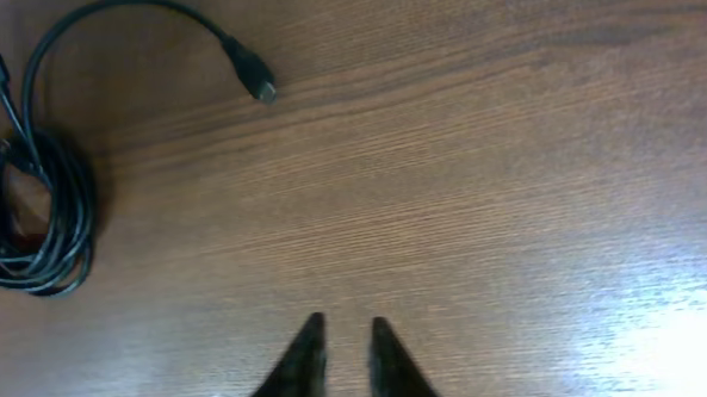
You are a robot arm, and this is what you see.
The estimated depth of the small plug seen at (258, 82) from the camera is two hundred fifty-four millimetres.
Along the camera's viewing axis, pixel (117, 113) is two hundred ninety-three millimetres out.
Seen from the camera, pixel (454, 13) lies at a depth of two hundred thirty-six millimetres.
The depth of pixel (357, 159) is two hundred fifty-four millimetres.
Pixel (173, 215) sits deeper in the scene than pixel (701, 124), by seventy-six millimetres.
